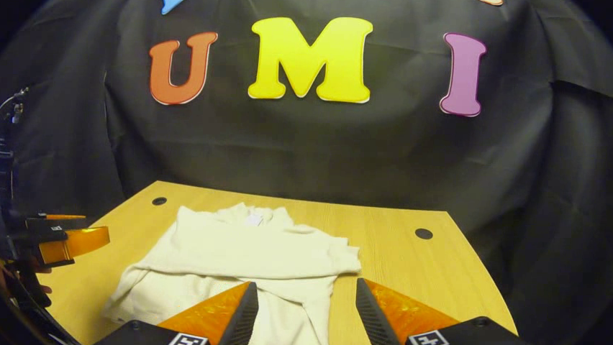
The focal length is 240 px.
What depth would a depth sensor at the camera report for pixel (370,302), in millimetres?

111mm.

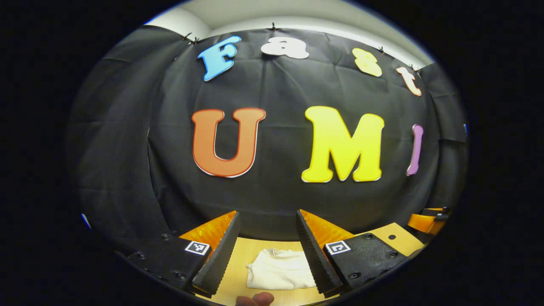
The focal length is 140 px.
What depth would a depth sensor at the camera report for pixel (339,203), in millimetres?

413mm.

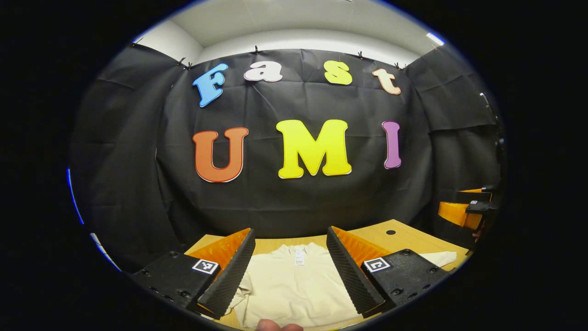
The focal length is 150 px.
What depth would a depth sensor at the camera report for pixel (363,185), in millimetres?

699mm.

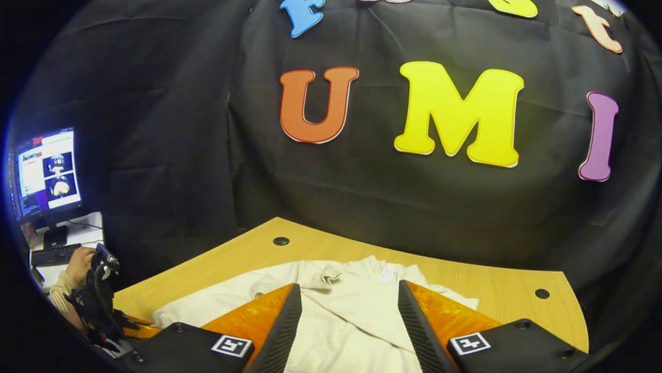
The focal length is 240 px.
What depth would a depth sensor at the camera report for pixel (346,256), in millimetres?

678mm.

